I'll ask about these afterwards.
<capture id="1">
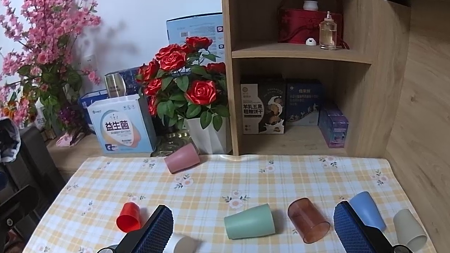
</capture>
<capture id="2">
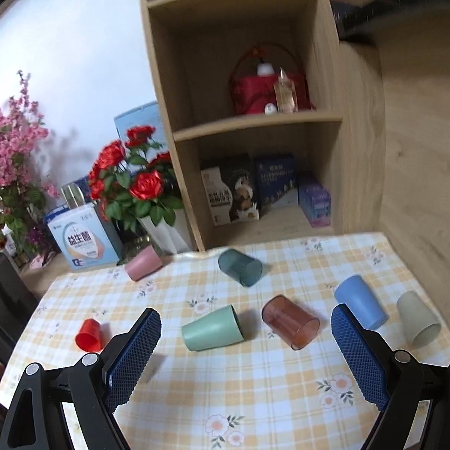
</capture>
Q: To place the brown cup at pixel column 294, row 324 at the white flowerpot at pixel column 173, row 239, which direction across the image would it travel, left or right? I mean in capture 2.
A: left
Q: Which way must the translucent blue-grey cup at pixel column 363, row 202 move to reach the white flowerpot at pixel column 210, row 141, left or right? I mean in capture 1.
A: left
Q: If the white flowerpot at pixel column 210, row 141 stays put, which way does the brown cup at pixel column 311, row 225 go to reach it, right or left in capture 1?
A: left
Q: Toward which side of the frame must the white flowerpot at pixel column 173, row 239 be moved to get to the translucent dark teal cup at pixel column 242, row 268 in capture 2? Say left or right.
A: right
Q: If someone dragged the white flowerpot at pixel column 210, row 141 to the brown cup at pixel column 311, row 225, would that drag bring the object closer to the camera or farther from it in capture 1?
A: closer
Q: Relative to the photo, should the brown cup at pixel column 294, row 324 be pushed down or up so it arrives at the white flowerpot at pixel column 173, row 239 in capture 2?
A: up
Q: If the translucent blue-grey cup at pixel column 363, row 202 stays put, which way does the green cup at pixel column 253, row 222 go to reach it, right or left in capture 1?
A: right
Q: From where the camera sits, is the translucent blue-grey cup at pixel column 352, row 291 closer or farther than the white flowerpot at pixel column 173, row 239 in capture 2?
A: closer
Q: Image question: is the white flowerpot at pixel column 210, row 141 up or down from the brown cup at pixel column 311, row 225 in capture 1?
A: up
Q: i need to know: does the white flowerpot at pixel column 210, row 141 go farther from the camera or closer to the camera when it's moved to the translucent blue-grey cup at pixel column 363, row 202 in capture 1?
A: closer
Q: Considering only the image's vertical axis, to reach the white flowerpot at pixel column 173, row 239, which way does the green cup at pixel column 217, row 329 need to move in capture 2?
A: up
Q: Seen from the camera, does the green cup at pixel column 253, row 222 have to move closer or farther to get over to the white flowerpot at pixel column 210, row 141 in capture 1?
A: farther
